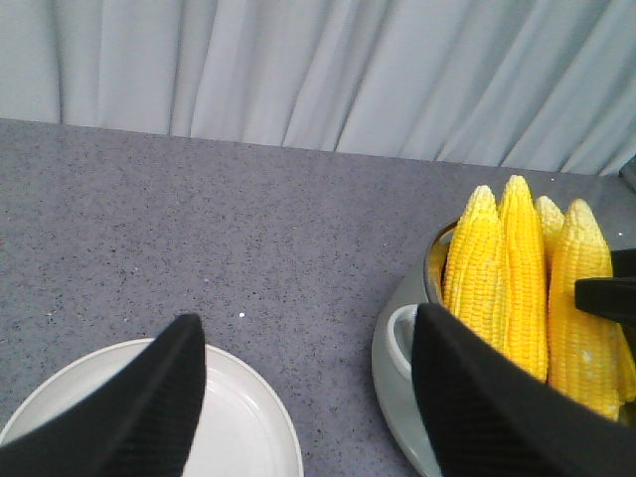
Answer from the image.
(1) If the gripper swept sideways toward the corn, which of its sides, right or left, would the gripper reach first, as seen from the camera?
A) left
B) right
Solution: A
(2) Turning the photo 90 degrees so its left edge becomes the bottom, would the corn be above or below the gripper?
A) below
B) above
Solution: B
